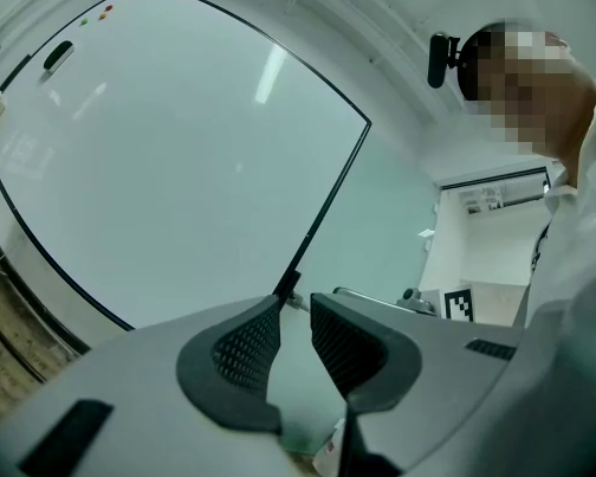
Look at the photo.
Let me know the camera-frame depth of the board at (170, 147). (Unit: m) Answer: 0.325 m
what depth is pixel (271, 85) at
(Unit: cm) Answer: 40.8 cm
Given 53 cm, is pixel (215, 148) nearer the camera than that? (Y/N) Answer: Y
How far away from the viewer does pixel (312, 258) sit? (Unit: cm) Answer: 95.5 cm
